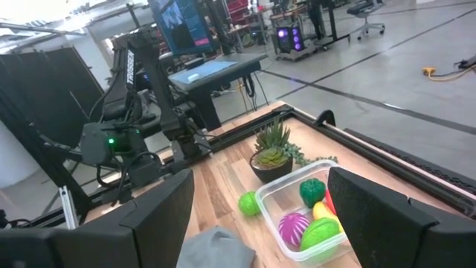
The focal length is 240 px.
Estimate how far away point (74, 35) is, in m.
4.353
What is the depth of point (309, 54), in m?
4.786
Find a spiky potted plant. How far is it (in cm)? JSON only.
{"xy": [270, 162], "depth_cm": 53.0}
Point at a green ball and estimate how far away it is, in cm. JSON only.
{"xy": [247, 202], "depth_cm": 49.6}
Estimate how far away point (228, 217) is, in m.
0.525
